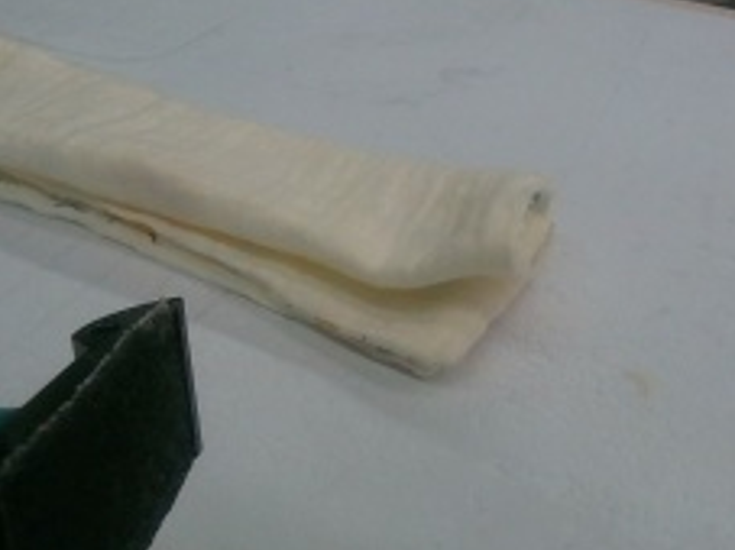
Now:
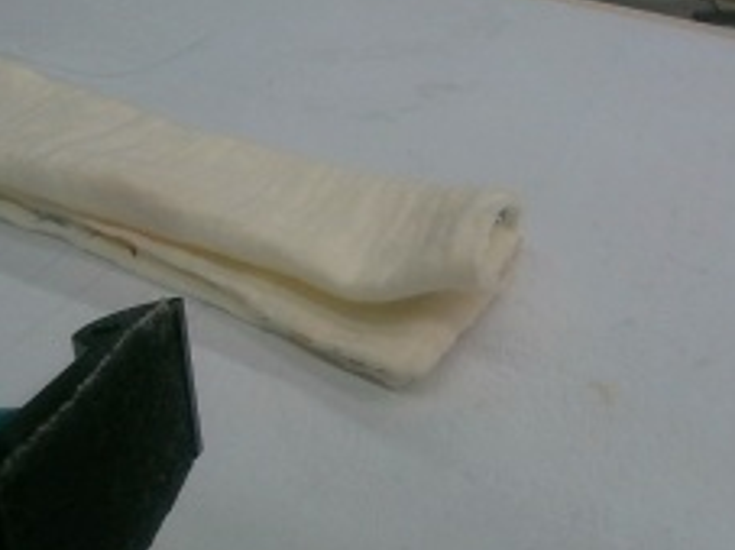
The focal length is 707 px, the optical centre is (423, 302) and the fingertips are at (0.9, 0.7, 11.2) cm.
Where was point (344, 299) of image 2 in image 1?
[372, 285]
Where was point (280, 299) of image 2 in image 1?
[304, 285]
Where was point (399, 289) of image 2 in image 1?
[429, 275]
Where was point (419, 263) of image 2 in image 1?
[450, 248]
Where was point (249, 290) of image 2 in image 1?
[272, 276]
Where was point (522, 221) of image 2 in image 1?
[553, 207]
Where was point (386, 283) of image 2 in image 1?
[416, 268]
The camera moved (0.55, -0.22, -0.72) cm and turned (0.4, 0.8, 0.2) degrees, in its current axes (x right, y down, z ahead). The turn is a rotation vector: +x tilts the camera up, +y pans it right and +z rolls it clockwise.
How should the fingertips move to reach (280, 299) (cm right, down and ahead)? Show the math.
Same point in image 1: (304, 285)
Lens distortion: small
Without the rotation = (304, 285) rotated by (-0.4, -0.8, -0.2) degrees = (294, 290)
Disparity in x = 294 − 280 = 14 px
Pixels from centre = 294 − 423 = -129 px
Depth = (focal length × move right − pixels from centre × move ahead) / disparity = (707 × 0.55 − (-129) × (-0.72)) / 14 = (388.85 − 92.88) / 14 = 295.97 / 14 = 21.1 cm
Right of the camera = (x − centre x) × depth / focal length = (280 − 423) × 21.1 / 707 = -4.3 cm
Down from the camera = (y − centre y) × depth / focal length = (299 − 302) × 21.1 / 707 = -0.1 cm
From the fingertips = (right, down, depth) − fingertips = (-4.3, -0.1, 21.1) − (0.9, 0.7, 11.2) = (-5.2, -0.8, 9.9) cm
Would closing now pinch that exact spot? no
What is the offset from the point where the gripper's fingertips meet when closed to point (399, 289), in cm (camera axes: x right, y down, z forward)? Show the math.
Same point in image 1: (429, 275)
Lens distortion: small
Without the rotation = (429, 275) rotated by (-0.4, -0.8, -0.2) degrees = (419, 280)
Disparity in x = 419 − 399 = 20 px
Pixels from centre = 419 − 423 = -4 px
Depth = (focal length × move right − pixels from centre × move ahead) / disparity = (707 × 0.55 − (-4) × (-0.72)) / 20 = (388.85 − 2.88) / 20 = 385.97 / 20 = 19.3 cm
Right of the camera = (x − centre x) × depth / focal length = (399 − 423) × 19.3 / 707 = -0.7 cm
Down from the camera = (y − centre y) × depth / focal length = (289 − 302) × 19.3 / 707 = -0.4 cm
From the fingertips = (right, down, depth) − fingertips = (-0.7, -0.4, 19.3) − (0.9, 0.7, 11.2) = (-1.6, -1.1, 8.1) cm
Would closing now pinch that exact spot? no
